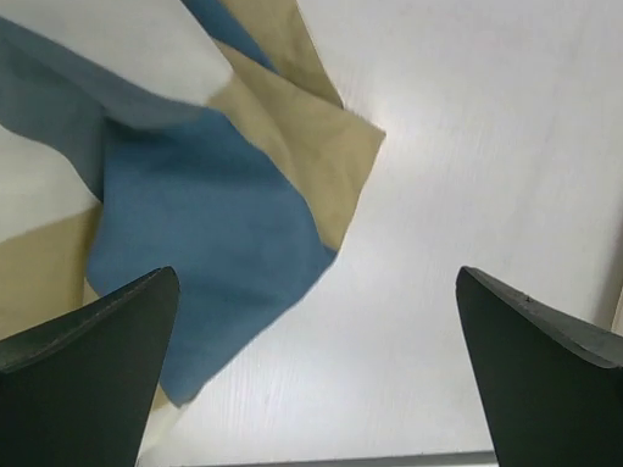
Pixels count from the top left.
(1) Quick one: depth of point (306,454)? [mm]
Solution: 504 millimetres, roughly.
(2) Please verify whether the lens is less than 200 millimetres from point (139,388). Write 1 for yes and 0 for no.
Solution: 1
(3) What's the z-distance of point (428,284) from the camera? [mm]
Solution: The camera is 450 millimetres from point (428,284).
